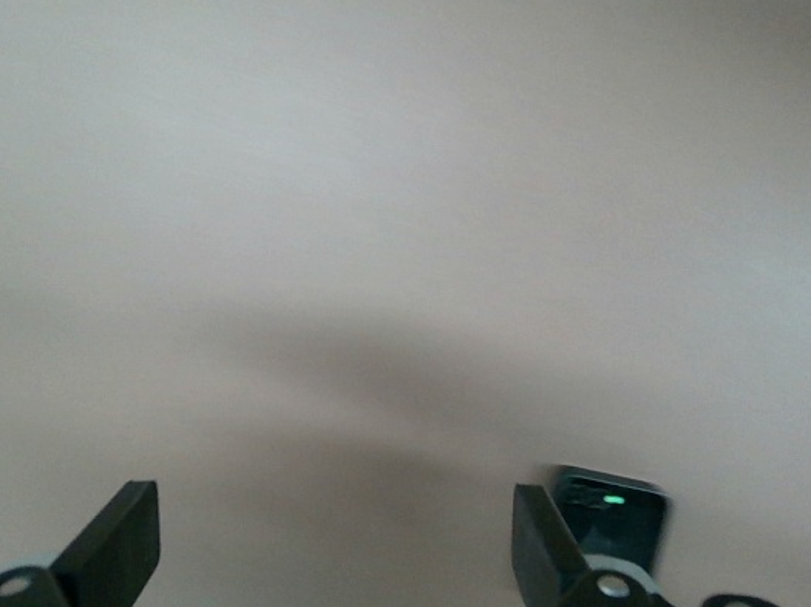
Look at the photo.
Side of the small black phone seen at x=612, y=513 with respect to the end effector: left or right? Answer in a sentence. For alignment with the small black phone seen at x=612, y=513, the direction of travel is right.
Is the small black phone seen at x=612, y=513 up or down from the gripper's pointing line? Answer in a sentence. In the gripper's frame, pointing straight at the small black phone seen at x=612, y=513 requires the gripper to move down.
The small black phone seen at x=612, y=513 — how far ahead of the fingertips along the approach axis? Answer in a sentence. The axial distance from the jaws to the small black phone seen at x=612, y=513 is 180 mm.
